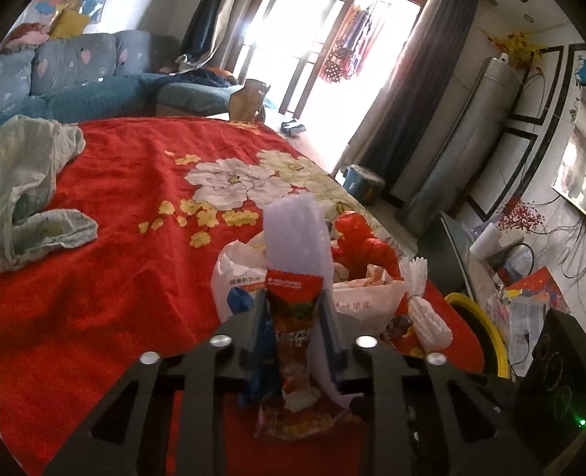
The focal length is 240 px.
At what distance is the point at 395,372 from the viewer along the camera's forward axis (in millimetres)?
60

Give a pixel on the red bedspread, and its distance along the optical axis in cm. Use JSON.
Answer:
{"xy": [122, 255], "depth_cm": 17.5}

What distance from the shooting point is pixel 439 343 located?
0.205 m

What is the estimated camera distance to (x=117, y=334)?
0.413ft

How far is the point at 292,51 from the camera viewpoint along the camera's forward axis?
192.3 centimetres

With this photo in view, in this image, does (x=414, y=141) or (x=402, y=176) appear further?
(x=402, y=176)

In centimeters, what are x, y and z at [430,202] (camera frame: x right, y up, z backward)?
(112.9, 29.1, -169.6)

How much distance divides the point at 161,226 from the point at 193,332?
4.47 inches

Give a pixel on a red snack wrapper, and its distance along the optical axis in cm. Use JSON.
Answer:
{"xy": [293, 332], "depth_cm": 11.6}

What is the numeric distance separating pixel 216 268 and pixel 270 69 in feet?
8.852

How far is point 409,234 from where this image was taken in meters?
1.815

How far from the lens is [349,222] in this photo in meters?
0.276

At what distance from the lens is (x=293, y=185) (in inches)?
15.44

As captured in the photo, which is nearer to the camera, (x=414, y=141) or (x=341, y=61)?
(x=414, y=141)

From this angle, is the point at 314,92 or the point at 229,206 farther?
the point at 314,92

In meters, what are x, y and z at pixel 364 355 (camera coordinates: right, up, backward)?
(0.024, -0.040, -0.070)

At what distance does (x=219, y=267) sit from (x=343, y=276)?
0.149 metres

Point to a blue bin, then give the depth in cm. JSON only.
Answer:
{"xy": [359, 180], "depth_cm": 179.9}

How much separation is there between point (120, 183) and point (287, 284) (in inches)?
10.69

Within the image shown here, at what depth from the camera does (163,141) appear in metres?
0.369
